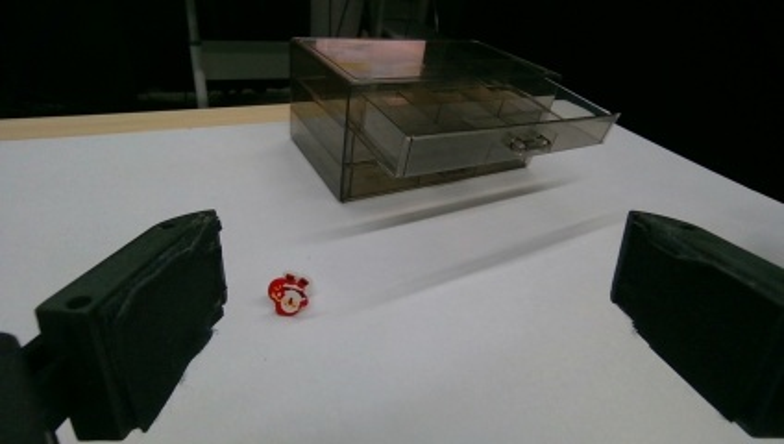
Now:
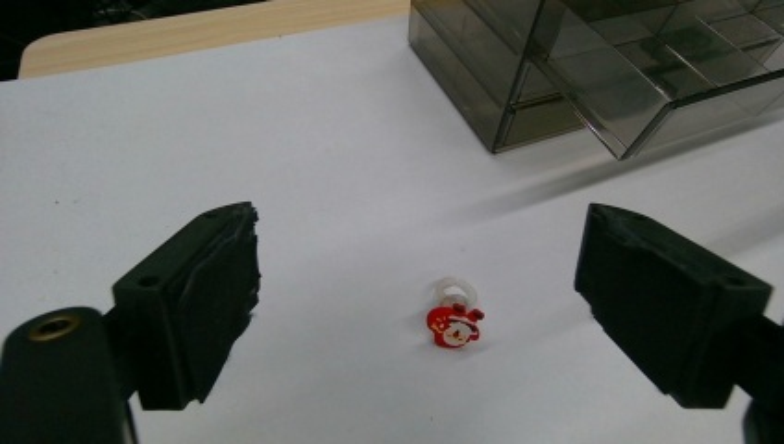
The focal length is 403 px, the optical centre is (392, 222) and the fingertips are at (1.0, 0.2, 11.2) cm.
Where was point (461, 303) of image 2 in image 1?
[293, 275]
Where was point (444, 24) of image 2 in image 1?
[313, 123]
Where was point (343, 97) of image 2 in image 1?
[232, 167]
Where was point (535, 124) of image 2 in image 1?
[370, 182]
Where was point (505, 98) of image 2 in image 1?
[341, 158]
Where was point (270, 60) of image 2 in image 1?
[178, 142]
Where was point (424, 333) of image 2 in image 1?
[269, 307]
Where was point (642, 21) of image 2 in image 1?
[421, 111]
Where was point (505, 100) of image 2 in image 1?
[341, 160]
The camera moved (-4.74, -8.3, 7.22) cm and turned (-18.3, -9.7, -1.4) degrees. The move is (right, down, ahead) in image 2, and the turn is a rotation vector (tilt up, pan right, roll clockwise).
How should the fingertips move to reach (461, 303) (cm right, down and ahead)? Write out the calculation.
Same point in image 1: (293, 275)
Lens distortion: small
Corrected for the turn = (293, 275) rotated by (18.3, 9.7, 1.4) degrees = (363, 143)
Disparity in y = 143 - 303 = -160 px
Pixels from centre = 143 - 222 = -79 px
Depth = (focal length × move down - pixels from centre × move ahead) / disparity = (403 × (-8.3) - (-79) × 7.22) / (-160) = (-3344.9 - (-570.38)) / (-160) = -2774.52 / (-160) = 17.3 cm
Right of the camera = (x - centre x) × depth / focal length = (461 - 392) × 17.3 / 403 = 3.0 cm
Down from the camera = (y - centre y) × depth / focal length = (303 - 222) × 17.3 / 403 = 3.5 cm
From the fingertips = (right, down, depth) - fingertips = (3.0, 3.5, 17.3) - (1.0, 0.2, 11.2) = (2.0, 3.3, 6.1) cm
If I closed now, would that point be between the fingertips? no
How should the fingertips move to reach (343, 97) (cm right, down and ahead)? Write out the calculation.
Same point in image 1: (232, 167)
Lens distortion: small
Corrected for the turn = (232, 167) rotated by (18.3, 9.7, 1.4) degrees = (298, 28)
Disparity in y = 28 - 97 = -69 px
Pixels from centre = 28 - 222 = -194 px
Depth = (focal length × move down - pixels from centre × move ahead) / disparity = (403 × (-8.3) - (-194) × 7.22) / (-69) = (-3344.9 - (-1400.68)) / (-69) = -1944.22 / (-69) = 28.2 cm
Right of the camera = (x - centre x) × depth / focal length = (343 - 392) × 28.2 / 403 = -3.4 cm
Down from the camera = (y - centre y) × depth / focal length = (97 - 222) × 28.2 / 403 = -8.7 cm
From the fingertips = (right, down, depth) - fingertips = (-3.4, -8.7, 28.2) - (1.0, 0.2, 11.2) = (-4.4, -8.9, 17.0) cm
If I closed now, would that point be between the fingertips? no
